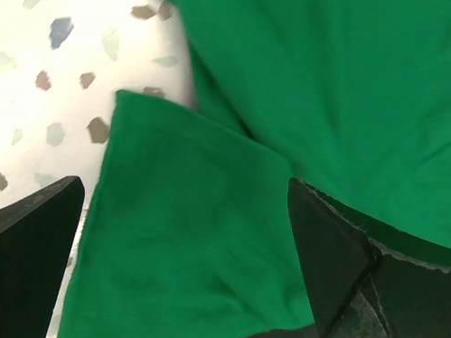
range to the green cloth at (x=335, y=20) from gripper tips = 15.3 cm
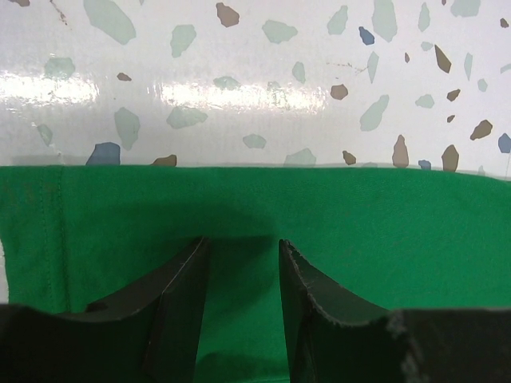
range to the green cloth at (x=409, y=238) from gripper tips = 10.6 cm
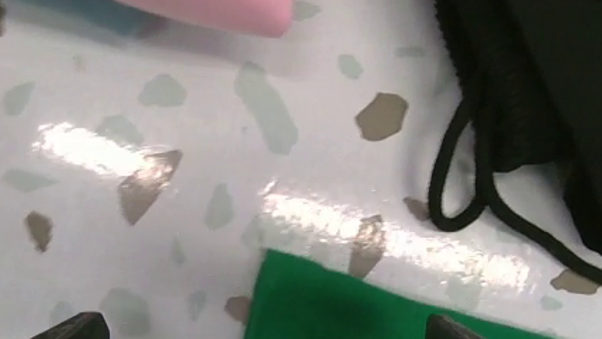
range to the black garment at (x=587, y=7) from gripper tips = 11.8 cm
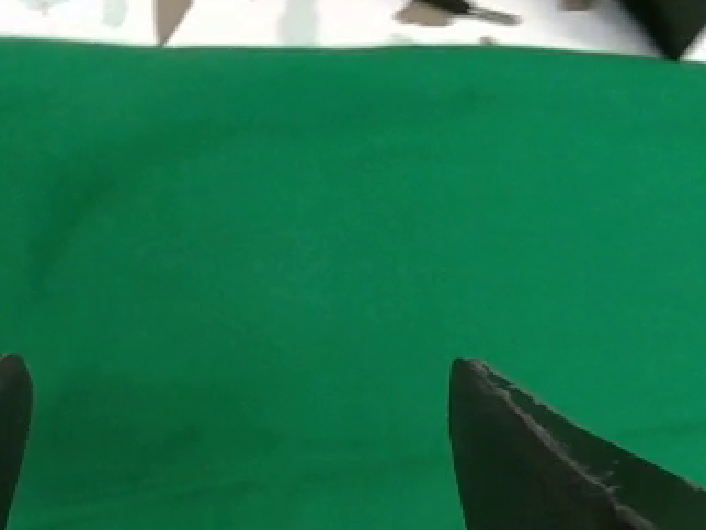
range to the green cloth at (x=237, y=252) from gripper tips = 8.8 cm
